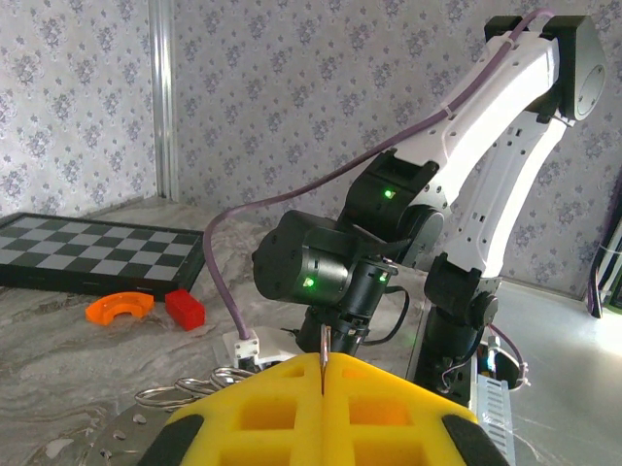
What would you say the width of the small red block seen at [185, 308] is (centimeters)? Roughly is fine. 4 centimeters.
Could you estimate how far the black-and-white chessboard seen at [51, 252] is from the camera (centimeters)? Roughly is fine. 59 centimeters.
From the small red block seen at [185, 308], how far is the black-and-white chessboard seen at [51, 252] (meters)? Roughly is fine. 0.25 meters.
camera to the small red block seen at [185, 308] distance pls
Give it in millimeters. 531 millimeters.
